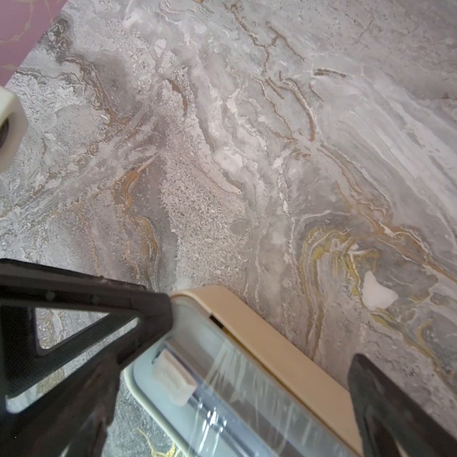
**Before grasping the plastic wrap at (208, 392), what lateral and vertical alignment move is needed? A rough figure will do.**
The offset is 1 cm to the left and 2 cm down.

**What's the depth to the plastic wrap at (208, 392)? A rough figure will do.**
Close to 11 cm.

